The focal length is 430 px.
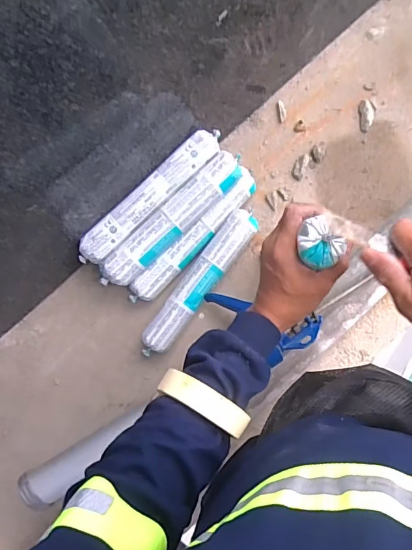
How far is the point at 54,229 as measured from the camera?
2.170ft

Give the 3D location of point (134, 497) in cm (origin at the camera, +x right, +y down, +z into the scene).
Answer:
(-5.8, 18.0, 33.5)

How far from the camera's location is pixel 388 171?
733 mm

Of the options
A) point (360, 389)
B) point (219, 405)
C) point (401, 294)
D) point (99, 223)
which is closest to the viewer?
point (401, 294)

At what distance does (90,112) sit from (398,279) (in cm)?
39.6

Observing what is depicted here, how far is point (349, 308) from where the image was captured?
655 millimetres

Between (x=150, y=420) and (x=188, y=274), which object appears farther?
(x=188, y=274)

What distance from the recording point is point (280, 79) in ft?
2.541

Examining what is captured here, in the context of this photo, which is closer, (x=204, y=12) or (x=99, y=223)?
(x=204, y=12)

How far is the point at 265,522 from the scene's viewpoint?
0.795 feet

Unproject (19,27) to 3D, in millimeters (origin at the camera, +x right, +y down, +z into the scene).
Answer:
(-156, -206, 429)

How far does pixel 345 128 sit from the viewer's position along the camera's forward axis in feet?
2.496

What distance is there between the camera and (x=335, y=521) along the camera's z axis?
23.3 cm

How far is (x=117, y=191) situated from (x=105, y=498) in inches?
19.01

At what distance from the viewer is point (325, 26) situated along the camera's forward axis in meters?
0.754

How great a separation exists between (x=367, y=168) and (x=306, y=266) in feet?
1.323

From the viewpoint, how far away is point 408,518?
0.231 m

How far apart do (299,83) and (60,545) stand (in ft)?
2.511

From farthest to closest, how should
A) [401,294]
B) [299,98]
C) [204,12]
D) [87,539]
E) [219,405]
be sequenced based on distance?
[299,98]
[204,12]
[219,405]
[401,294]
[87,539]

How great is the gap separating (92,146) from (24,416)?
1.478 feet

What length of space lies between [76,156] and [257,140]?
328 millimetres

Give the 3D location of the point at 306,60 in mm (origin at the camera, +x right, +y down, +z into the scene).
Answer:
(175, -356, 787)
